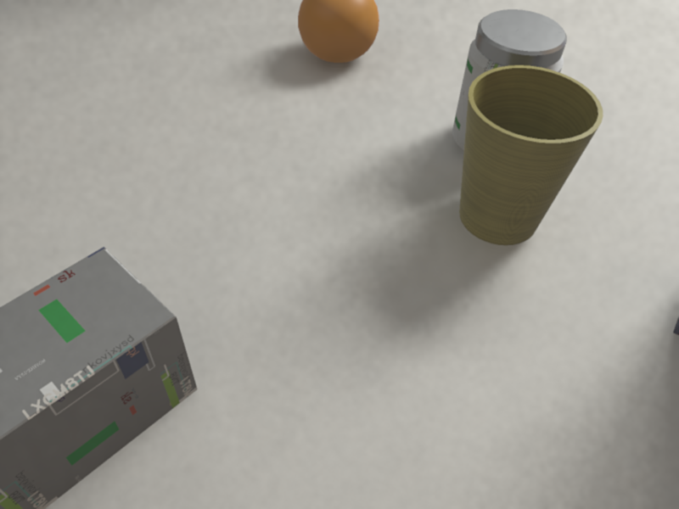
**how far behind the cup near (519, 165), depth-wise, is the surface at (343, 4)?
A. 8.1 cm B. 11.7 cm C. 5.6 cm D. 16.8 cm**
D

**What's the camera depth reading for the surface at (52, 279)?
A. 4.1 cm B. 31.6 cm C. 15.9 cm D. 8.0 cm**
B

**Which one's nearer, the surface at (362, 90) or the surface at (101, 416)?
A. the surface at (362, 90) B. the surface at (101, 416)**
B

**What is the depth value of the surface at (53, 461)?
A. 29.5 cm B. 43.2 cm**
A

**Checking: how far is the cup near (519, 165) from the surface at (461, 63)?
A. 13.6 cm B. 26.8 cm C. 52.7 cm D. 6.9 cm**
B

**Order the surface at (461, 63) and the surface at (52, 331) by distance to the camera: which is closest?
A. the surface at (52, 331) B. the surface at (461, 63)**
A

**Based on this photo, what's the distance between the surface at (101, 416) and the surface at (343, 4)?
A. 27.1 cm B. 40.8 cm**
B

**Find the distance between the surface at (362, 90) and the surface at (52, 331).
A. 37.3 cm B. 70.7 cm**
A

